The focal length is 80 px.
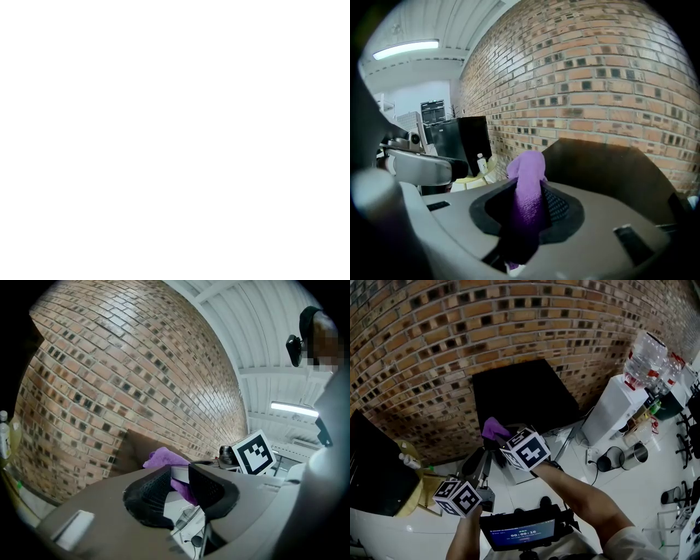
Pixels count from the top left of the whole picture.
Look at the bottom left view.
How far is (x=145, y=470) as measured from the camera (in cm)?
8.5

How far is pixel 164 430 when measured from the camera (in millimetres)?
579

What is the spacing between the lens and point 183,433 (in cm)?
69.0

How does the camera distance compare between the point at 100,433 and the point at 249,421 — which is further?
the point at 249,421

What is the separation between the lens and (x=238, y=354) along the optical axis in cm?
109.0

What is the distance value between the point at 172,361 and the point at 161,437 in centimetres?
54.9

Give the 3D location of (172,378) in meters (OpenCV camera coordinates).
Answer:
(-0.039, -0.296, 0.537)

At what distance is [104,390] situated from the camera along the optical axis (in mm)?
332

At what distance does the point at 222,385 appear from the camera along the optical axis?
924 millimetres

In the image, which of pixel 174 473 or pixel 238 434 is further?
pixel 238 434

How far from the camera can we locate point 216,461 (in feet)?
0.514

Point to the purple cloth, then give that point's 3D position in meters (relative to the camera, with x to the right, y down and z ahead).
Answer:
(164,457), at (-0.029, 0.081, 0.173)

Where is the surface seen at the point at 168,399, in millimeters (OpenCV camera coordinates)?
(-64, -149, 552)

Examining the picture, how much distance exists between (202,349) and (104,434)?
104.0cm

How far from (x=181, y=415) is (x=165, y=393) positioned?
0.700 ft

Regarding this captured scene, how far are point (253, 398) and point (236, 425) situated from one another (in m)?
1.170

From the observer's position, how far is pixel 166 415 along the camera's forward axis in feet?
1.872

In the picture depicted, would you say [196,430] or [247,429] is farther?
[247,429]
